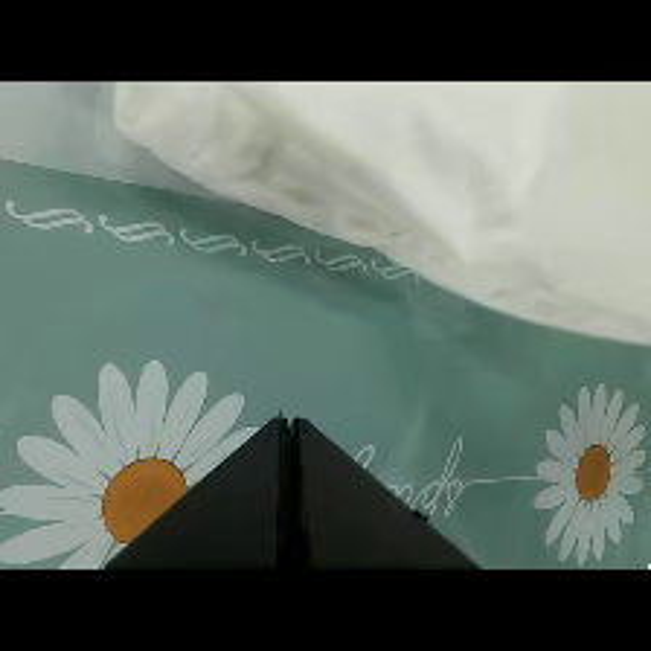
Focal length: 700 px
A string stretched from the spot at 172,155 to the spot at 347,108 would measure 9.3 centimeters.
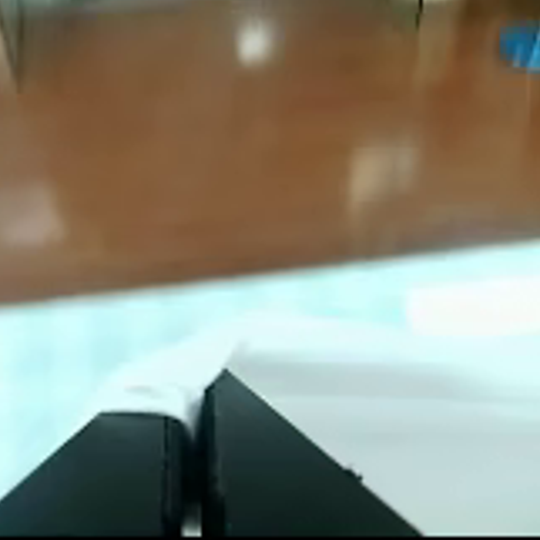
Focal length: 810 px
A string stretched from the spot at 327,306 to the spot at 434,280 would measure 12.2 centimeters.
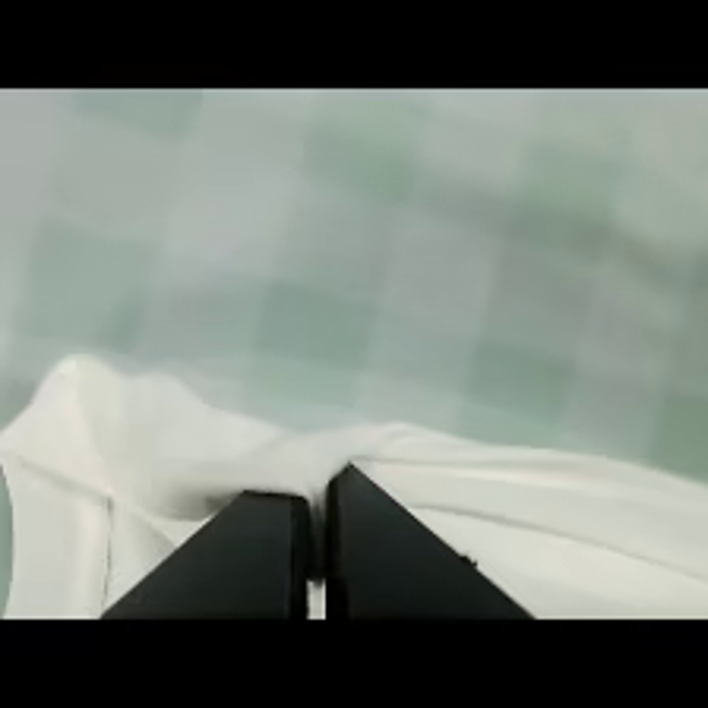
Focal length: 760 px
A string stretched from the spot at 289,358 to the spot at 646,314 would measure 13.5 centimeters.
